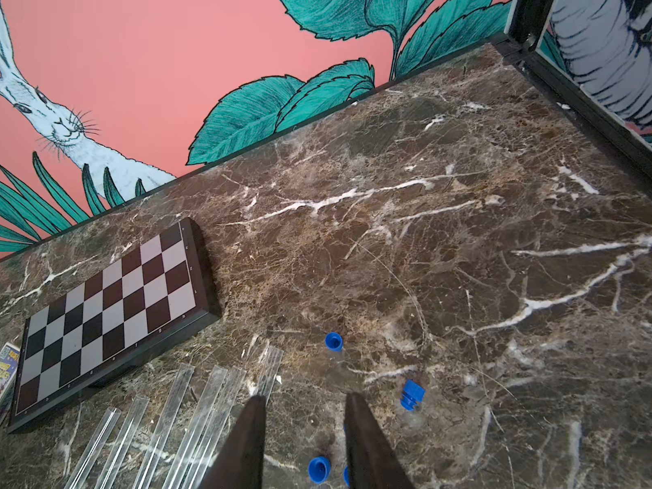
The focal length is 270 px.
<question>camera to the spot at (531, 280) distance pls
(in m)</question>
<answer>around 0.260 m</answer>
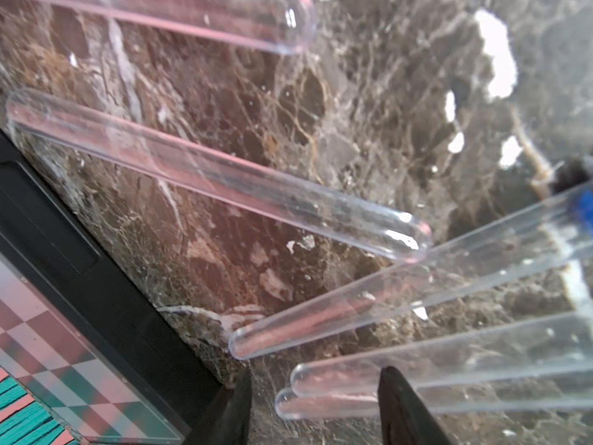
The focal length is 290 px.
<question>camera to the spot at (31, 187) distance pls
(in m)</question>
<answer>around 0.137 m</answer>
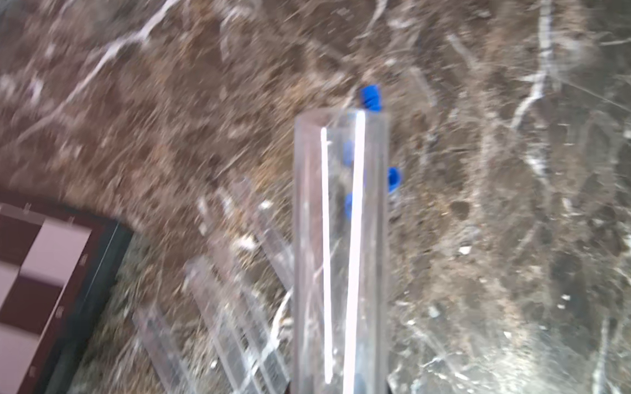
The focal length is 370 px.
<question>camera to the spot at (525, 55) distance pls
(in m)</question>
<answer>around 0.343 m</answer>
